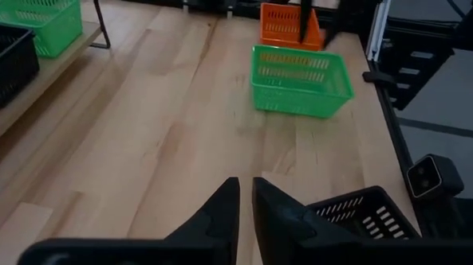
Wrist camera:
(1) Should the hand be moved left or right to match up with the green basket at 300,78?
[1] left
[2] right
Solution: 2
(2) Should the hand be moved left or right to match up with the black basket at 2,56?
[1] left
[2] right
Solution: 1
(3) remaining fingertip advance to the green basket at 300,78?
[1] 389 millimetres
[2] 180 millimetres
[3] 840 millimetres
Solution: 1
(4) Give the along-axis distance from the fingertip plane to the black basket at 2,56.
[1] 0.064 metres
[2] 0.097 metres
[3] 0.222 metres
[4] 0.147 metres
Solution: 3
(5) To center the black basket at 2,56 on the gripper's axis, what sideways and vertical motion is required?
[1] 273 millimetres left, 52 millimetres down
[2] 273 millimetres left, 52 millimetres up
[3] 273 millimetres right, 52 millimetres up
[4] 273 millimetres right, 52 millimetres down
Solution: 2
